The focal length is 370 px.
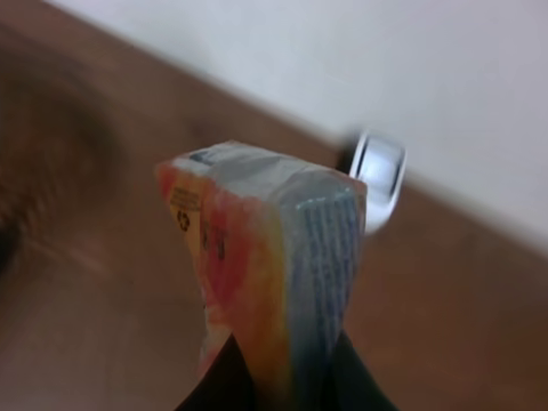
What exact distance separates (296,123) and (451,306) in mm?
402

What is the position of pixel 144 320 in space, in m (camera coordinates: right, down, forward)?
(-0.150, 0.133, 0.433)

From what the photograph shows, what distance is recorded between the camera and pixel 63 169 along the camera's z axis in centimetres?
46.8

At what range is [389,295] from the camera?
570 millimetres

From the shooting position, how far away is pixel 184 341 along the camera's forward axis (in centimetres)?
43.8

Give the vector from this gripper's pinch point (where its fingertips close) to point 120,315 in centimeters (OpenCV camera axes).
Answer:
(-17.7, 9.2, 33.1)

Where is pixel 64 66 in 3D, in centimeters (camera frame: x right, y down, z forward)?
(-29.6, -19.6, 52.6)

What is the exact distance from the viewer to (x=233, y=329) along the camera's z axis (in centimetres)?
8.1

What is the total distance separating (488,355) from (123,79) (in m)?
0.717

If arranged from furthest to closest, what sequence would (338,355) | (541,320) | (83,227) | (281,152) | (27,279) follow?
(541,320)
(281,152)
(83,227)
(27,279)
(338,355)

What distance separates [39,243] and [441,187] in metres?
0.655

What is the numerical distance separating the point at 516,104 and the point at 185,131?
18.88 inches

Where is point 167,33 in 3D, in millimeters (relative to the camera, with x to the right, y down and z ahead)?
(-161, -260, 561)

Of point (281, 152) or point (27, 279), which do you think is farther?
point (281, 152)

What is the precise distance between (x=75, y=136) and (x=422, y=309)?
22.31 inches

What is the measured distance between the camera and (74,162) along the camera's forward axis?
0.477m

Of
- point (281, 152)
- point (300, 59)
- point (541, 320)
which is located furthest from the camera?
point (541, 320)

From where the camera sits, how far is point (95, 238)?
44.9 centimetres

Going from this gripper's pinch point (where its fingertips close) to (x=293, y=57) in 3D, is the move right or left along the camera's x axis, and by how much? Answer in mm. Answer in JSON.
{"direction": "right", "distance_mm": 28}

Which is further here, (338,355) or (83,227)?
(83,227)

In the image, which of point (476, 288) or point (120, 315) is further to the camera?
point (476, 288)

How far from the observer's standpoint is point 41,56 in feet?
1.706

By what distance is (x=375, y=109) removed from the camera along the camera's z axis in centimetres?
58.4

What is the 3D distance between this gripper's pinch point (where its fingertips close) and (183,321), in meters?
0.384

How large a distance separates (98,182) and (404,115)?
45.7 cm

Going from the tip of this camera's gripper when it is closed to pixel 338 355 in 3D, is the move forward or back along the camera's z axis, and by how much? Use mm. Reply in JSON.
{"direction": "back", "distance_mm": 24}

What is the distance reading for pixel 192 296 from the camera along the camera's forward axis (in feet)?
1.519
